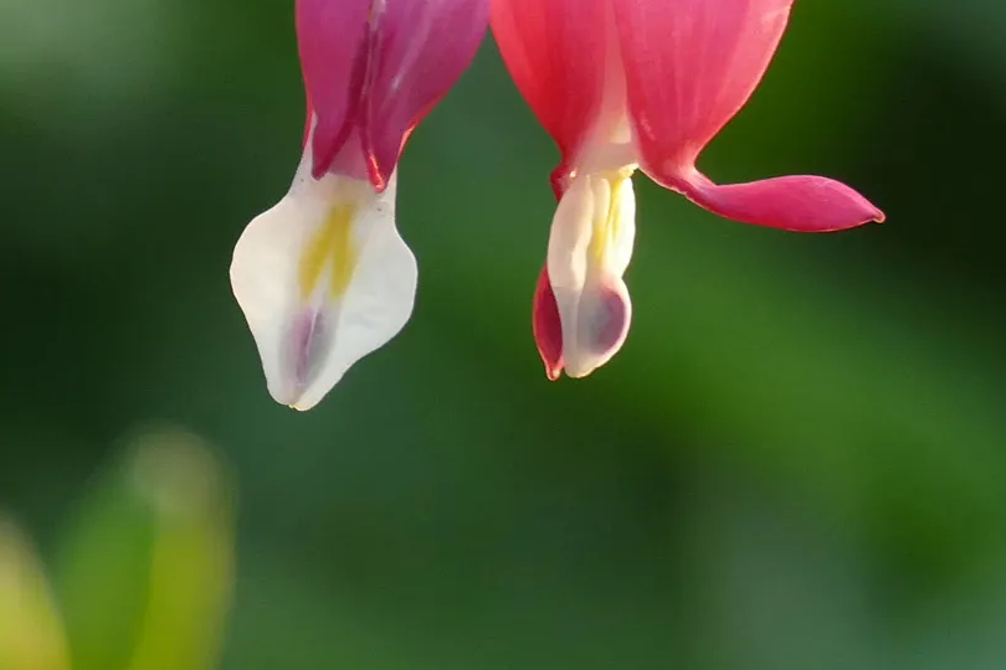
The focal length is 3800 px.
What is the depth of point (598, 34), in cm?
17.2
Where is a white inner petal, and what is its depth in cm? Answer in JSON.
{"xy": [599, 225], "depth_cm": 17.2}
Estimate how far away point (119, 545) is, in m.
0.241
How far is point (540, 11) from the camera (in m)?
0.173
